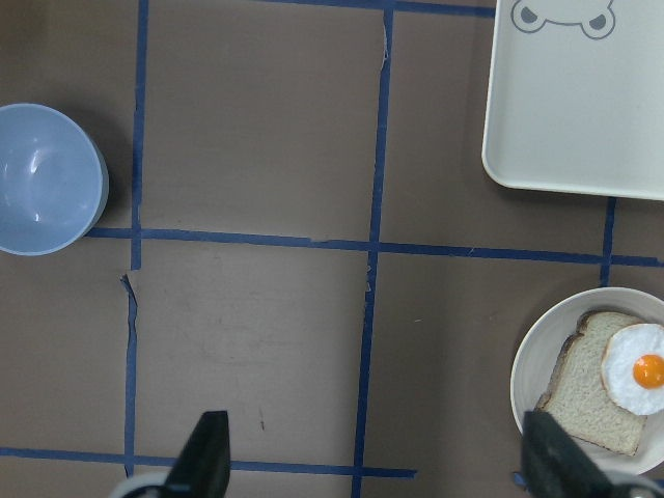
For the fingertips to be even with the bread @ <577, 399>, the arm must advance 31 cm.
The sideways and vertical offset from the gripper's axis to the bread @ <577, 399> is 23 cm to the right and 13 cm down.
